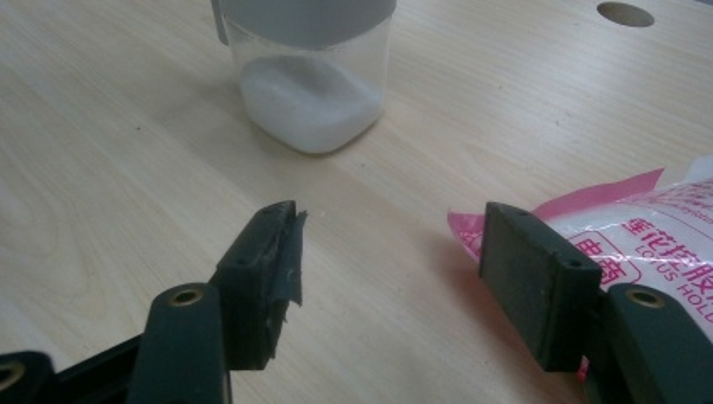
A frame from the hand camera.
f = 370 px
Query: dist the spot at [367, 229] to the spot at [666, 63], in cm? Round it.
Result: Best guess: 29 cm.
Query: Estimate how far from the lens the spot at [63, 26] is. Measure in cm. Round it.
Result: 29 cm.
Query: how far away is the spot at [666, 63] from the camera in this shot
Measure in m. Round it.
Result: The depth is 0.29 m.
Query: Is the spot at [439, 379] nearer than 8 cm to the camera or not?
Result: Nope.
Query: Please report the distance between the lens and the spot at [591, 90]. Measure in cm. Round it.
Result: Close to 26 cm.
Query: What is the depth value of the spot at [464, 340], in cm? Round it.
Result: About 15 cm from the camera.
